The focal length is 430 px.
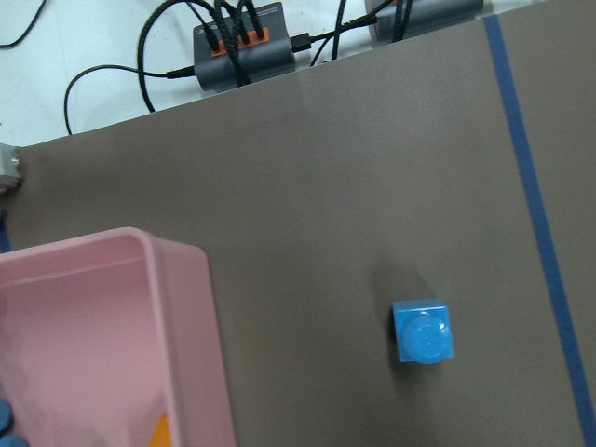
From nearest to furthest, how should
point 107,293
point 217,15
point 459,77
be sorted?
point 459,77, point 107,293, point 217,15

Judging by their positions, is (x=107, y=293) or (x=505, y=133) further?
(x=107, y=293)

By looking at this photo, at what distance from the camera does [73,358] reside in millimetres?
332

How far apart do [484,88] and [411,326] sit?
17.4 centimetres

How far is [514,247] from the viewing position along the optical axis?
0.289 meters

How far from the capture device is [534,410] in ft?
0.924

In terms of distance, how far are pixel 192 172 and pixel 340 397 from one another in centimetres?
19.6

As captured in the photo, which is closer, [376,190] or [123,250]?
[123,250]

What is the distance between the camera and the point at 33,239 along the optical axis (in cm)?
34.4

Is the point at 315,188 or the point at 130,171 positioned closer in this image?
the point at 315,188

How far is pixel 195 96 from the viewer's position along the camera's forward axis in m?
0.444

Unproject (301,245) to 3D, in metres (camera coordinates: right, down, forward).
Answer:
(0.002, 0.017, 0.311)

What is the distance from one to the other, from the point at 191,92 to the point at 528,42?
30.8cm

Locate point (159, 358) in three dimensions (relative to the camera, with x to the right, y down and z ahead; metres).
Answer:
(-0.104, 0.101, 0.321)

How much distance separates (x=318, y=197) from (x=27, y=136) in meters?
0.363

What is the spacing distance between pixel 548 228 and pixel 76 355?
0.355 m

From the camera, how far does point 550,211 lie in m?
0.287

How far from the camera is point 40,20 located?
482 mm

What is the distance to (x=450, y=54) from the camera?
0.995ft

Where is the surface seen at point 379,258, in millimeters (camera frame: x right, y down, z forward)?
(56, 26, 303)

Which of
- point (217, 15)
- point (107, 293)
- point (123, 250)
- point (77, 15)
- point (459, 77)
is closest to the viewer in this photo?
point (123, 250)

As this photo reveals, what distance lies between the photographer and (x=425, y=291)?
29.7 centimetres

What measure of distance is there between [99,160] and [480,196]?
0.941ft
